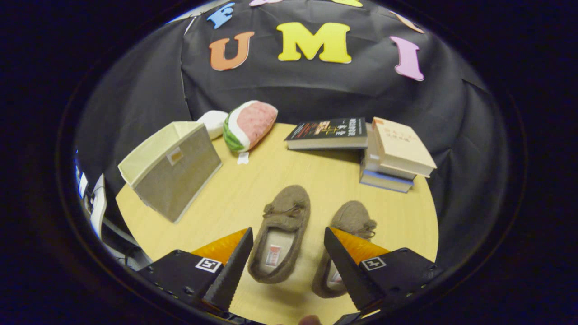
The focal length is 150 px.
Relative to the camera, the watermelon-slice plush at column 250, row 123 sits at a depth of 44 centimeters.
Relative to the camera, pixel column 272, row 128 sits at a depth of 61 centimeters.
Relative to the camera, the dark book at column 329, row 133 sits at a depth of 39 centimeters.
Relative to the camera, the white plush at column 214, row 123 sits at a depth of 50 centimeters.
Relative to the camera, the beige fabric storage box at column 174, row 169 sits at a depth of 25 centimeters.
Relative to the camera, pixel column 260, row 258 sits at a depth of 19 centimeters.
